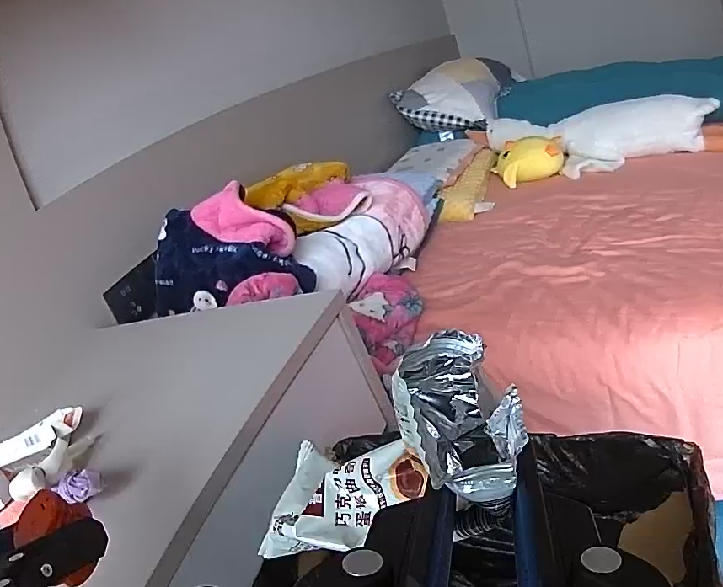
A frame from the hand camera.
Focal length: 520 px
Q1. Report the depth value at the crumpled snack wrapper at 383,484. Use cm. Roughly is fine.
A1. 18cm

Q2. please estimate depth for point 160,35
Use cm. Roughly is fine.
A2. 93cm

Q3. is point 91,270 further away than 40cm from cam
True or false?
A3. true

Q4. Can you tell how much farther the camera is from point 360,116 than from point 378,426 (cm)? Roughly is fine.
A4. 108cm

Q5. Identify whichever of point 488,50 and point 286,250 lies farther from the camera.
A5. point 488,50

